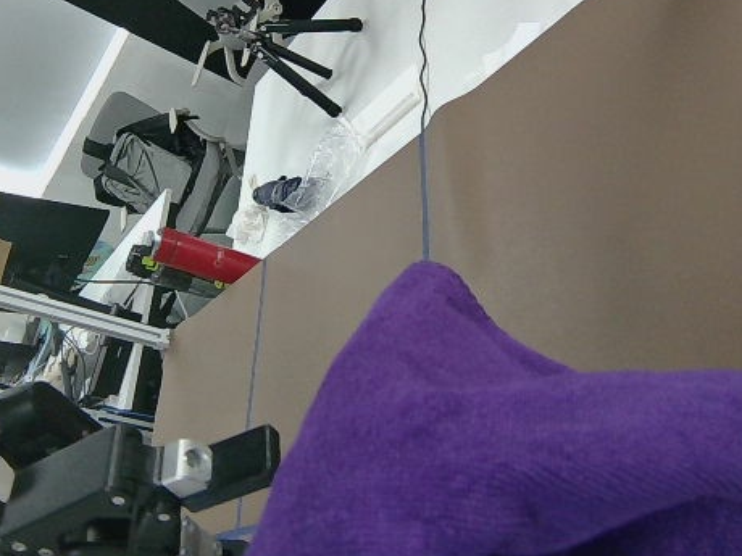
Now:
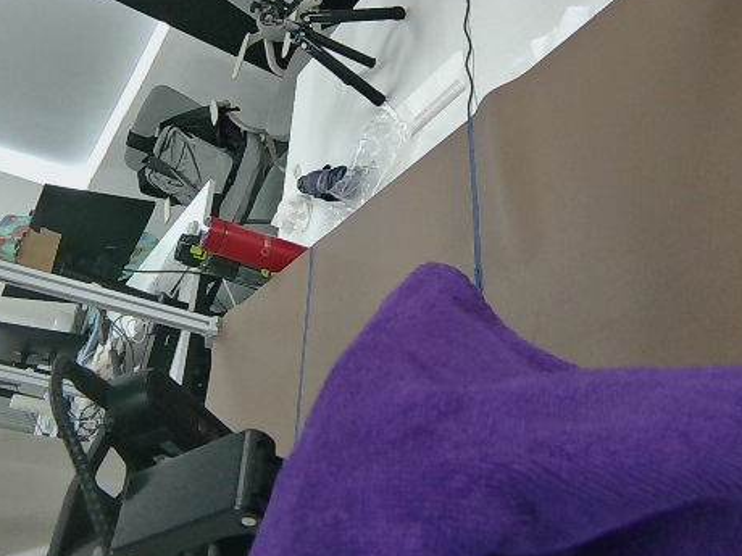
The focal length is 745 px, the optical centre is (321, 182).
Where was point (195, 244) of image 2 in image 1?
[147, 255]
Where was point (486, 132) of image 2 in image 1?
[437, 146]
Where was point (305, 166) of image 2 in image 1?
[261, 177]
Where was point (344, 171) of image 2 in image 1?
[299, 183]
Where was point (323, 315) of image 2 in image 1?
[274, 327]
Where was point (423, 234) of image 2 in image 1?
[374, 247]
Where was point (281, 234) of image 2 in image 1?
[236, 245]
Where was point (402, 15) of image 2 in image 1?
[359, 27]
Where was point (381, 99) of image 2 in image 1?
[337, 110]
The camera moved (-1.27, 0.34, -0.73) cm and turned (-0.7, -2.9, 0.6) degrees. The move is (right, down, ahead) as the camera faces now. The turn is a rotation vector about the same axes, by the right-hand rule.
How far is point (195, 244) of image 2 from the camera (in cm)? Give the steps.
Same point in image 1: (147, 255)
Lens distortion: small
With the camera's turn undone = (147, 255) rotated by (0.7, 2.9, -0.6) degrees = (187, 247)
Shift in x = 187 - 195 = -8 px, too small to triangulate
Estimated depth ≈ 142.2 cm
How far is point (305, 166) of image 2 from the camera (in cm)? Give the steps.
Same point in image 1: (261, 177)
Lens distortion: small
With the camera's turn undone = (261, 177) rotated by (0.7, 2.9, -0.6) degrees = (299, 168)
Shift in x = 299 - 305 = -6 px, too small to triangulate
Estimated depth ≈ 161.5 cm
